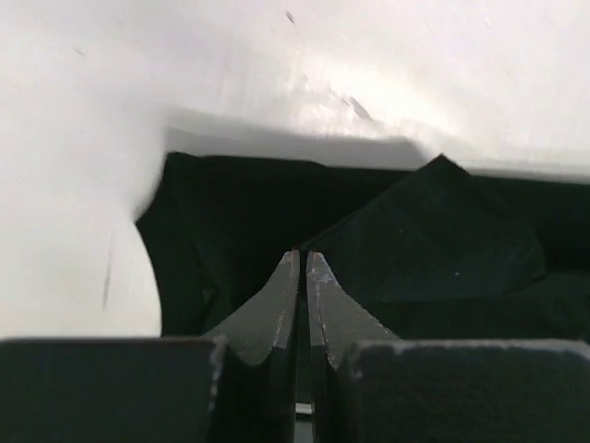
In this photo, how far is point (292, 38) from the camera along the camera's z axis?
27.6 centimetres

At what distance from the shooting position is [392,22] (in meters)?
0.279

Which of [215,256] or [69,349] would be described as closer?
[69,349]

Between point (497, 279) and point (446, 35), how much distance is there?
0.187 metres

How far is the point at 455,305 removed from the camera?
34.4cm

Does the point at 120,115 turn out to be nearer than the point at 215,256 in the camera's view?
Yes

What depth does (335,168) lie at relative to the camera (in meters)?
0.309

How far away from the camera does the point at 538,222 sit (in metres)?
0.334

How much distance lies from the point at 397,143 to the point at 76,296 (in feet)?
0.843

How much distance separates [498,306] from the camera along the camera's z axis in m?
0.350

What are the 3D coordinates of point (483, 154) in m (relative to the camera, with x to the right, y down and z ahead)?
(0.140, -0.050, 0.317)

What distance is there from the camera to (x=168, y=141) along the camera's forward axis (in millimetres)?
290

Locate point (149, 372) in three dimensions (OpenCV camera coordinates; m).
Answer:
(-0.011, 0.011, 0.033)

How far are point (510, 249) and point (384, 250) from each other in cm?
10.1

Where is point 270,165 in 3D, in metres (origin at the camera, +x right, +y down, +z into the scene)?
(-0.017, -0.039, 0.301)

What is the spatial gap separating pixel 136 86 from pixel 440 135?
0.686ft

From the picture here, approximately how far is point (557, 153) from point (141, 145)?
0.305m

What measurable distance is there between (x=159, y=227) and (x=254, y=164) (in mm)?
80

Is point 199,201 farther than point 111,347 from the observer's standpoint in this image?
Yes

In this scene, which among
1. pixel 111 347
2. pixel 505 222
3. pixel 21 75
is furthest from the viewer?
pixel 505 222

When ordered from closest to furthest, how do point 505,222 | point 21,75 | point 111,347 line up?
point 111,347
point 21,75
point 505,222

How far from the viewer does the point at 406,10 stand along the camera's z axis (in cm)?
27.7

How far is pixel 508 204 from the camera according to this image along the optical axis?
0.329 meters
